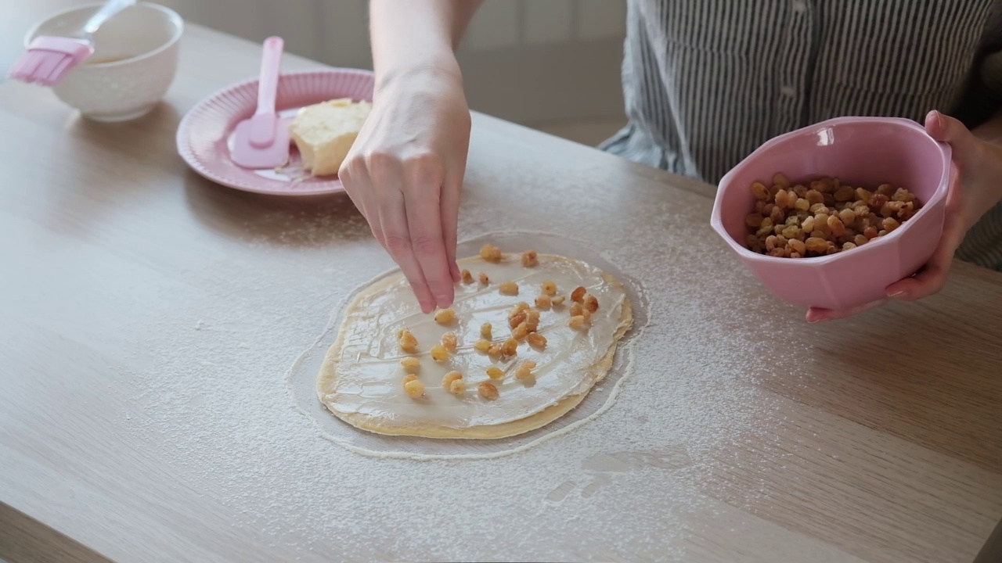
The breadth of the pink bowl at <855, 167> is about 6 inches.
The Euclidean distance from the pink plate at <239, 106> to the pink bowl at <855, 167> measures 21 inches.
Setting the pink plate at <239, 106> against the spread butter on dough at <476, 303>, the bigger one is the spread butter on dough.
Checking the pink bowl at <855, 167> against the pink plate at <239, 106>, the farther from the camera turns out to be the pink plate.
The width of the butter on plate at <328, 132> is 3 inches.
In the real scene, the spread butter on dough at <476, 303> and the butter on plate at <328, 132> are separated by 8 inches, point to point.
